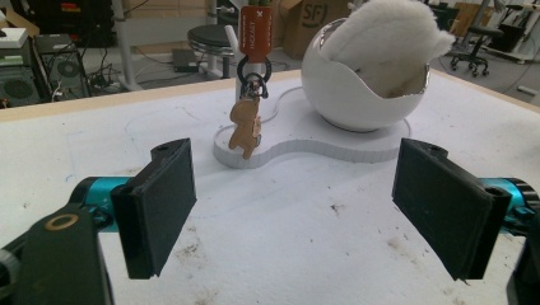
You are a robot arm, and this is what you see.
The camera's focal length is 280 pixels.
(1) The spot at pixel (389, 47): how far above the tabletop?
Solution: Relative to the tabletop, the height of the spot at pixel (389, 47) is 0.111 meters.
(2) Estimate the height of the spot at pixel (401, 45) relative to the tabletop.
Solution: The spot at pixel (401, 45) is 0.114 meters above the tabletop.
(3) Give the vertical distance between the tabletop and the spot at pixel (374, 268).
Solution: Measured up from the tabletop, the spot at pixel (374, 268) is at 0.000 meters.
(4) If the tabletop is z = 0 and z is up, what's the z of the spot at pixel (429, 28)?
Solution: Relative to the tabletop, the height of the spot at pixel (429, 28) is 0.131 meters.
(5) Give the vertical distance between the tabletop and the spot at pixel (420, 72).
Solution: Measured up from the tabletop, the spot at pixel (420, 72) is at 0.081 meters.
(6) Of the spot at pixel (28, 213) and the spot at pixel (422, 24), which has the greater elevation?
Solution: The one that's higher is the spot at pixel (422, 24).
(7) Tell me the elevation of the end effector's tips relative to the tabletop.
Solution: The fingertips are 0.096 meters off the tabletop.
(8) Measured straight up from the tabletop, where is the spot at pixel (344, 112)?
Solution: The spot at pixel (344, 112) is 0.044 meters above the tabletop.
